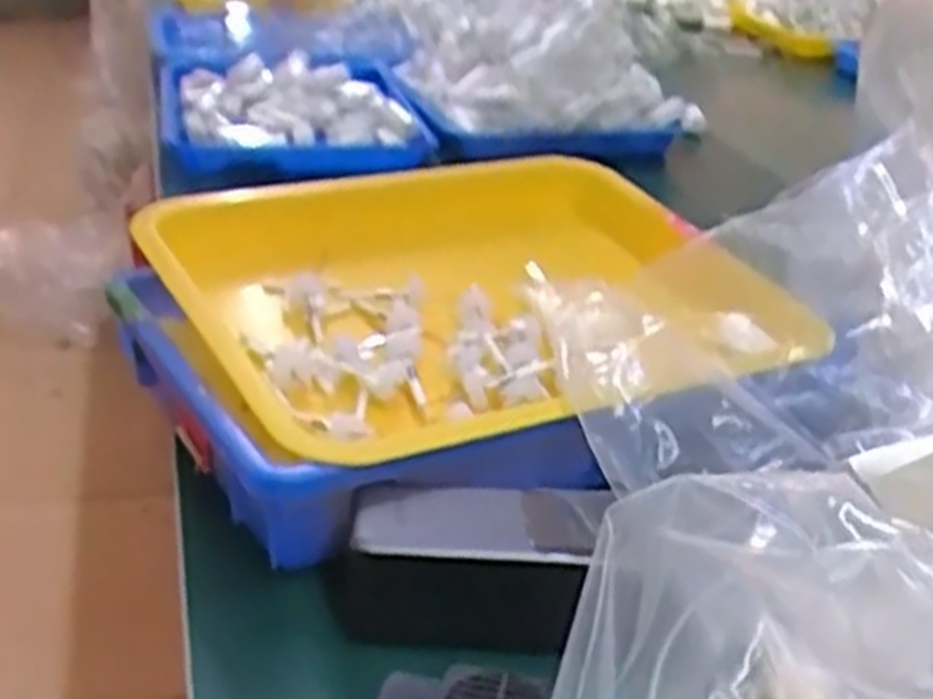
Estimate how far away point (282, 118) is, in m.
1.052
